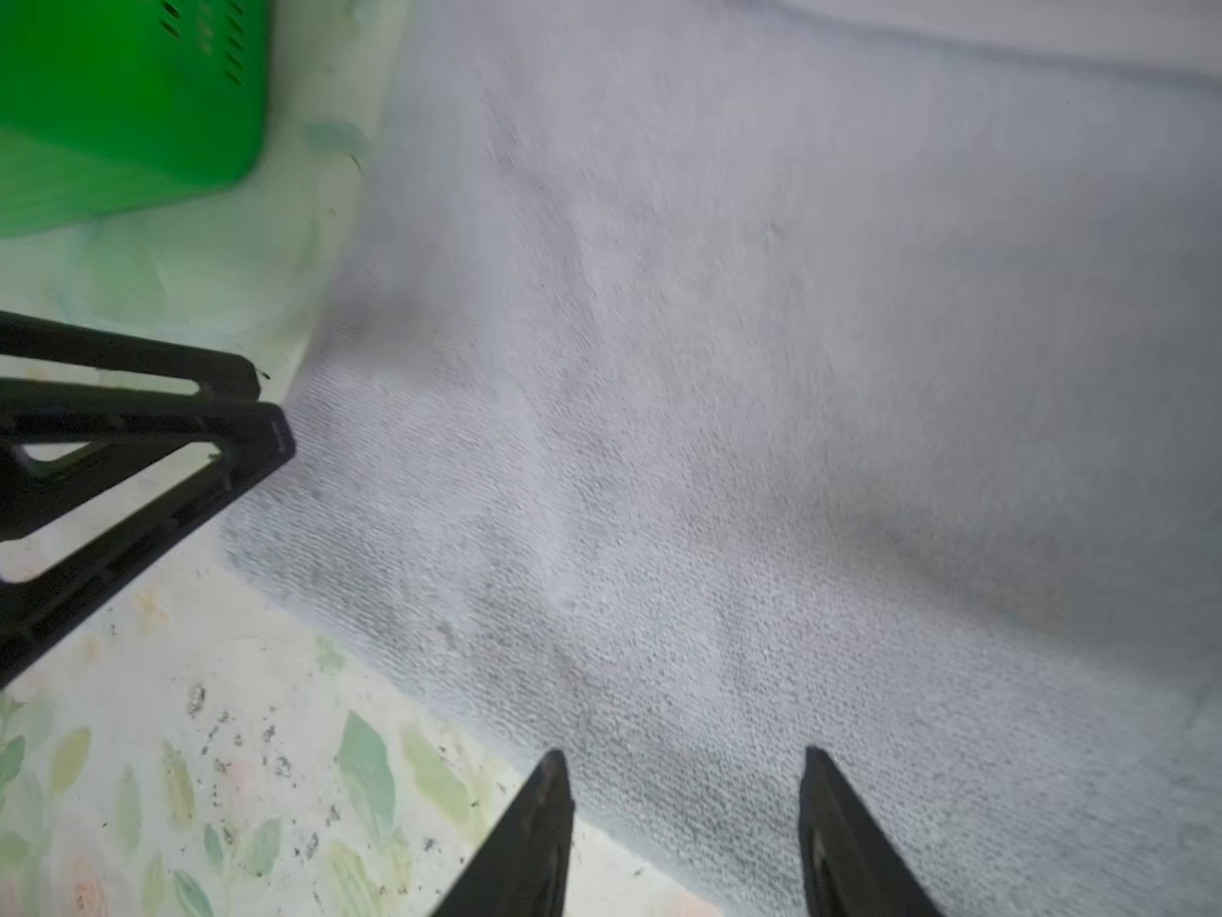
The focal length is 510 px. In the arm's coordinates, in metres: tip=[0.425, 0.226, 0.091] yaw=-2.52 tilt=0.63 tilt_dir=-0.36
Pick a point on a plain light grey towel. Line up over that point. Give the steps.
Plain light grey towel: pixel (864, 399)
Going straight down, the gripper lands at: (764, 668)
Error right in the picture ≈ 0.031 m
Error up in the picture ≈ 0.076 m
Picture right, in the arm's axes = (cos(yaw), sin(yaw)) = (cos(-2.52), sin(-2.52)) = (-0.813, -0.582)
Picture up, in the arm's axes = (-sin(yaw), cos(yaw)) = (0.582, -0.813)
Move = error right × picture right + error up × picture up = 0.031 × (-0.813, -0.582) + 0.076 × (0.582, -0.813) = (0.019, -0.080) m
Target = tip + move = (0.425, 0.226) + (0.019, -0.080) = (0.444, 0.146) m
Length of the move = √(0.019² + (-0.080)²) = 0.082 m
Lined up already (within 0.02 m)? 0.082 ≥ 0.02, so no
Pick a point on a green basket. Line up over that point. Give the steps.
Green basket: pixel (115, 93)
Going straight down, the gripper lands at: (764, 668)
Error right in the picture ≈ -0.239 m
Error up in the picture ≈ 0.201 m
Picture right, in the arm's axes = (cos(yaw), sin(yaw)) = (cos(-2.52), sin(-2.52)) = (-0.813, -0.582)
Picture up, in the arm's axes = (-sin(yaw), cos(yaw)) = (0.582, -0.813)
Move = error right × picture right + error up × picture up = -0.239 × (-0.813, -0.582) + 0.201 × (0.582, -0.813) = (0.311, -0.024) m
Target = tip + move = (0.425, 0.226) + (0.311, -0.024) = (0.736, 0.202) m
Length of the move = √(0.311² + (-0.024)²) = 0.312 m
Lined up already (within 0.02 m)? 0.312 ≥ 0.02, so no
